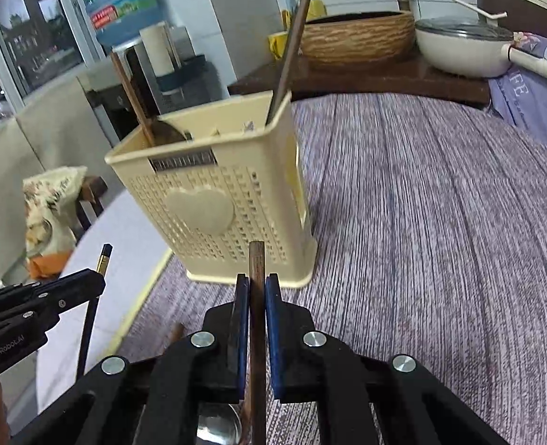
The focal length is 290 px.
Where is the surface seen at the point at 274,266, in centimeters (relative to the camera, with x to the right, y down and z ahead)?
(0.1, 3.7, 24.8)

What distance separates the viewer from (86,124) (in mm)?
940

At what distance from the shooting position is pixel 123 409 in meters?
0.05

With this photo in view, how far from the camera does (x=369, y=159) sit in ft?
1.24

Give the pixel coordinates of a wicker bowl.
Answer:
[359, 34]

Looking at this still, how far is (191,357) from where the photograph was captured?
0.07 m

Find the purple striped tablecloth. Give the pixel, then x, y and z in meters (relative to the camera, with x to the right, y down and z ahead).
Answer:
[444,256], at (0.161, 0.034, 0.239)

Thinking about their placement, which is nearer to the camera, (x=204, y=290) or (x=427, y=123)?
(x=204, y=290)

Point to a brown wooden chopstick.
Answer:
(257, 266)

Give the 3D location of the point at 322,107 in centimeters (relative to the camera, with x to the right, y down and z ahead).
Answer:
(9.6, -22.0, 52.7)

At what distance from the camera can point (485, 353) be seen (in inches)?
6.41

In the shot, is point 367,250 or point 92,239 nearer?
point 367,250

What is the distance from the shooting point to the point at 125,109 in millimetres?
927

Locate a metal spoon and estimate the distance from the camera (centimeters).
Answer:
(217, 427), 16.1 centimeters

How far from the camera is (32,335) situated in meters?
0.10

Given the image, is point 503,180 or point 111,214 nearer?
point 503,180

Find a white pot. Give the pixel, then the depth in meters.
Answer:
(463, 43), 0.451 meters

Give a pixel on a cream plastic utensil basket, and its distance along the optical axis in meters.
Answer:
[217,204], 0.204 meters

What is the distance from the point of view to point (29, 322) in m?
0.10

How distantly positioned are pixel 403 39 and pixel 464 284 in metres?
0.71

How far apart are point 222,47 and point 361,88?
512mm

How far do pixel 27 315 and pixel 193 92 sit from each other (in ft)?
3.39
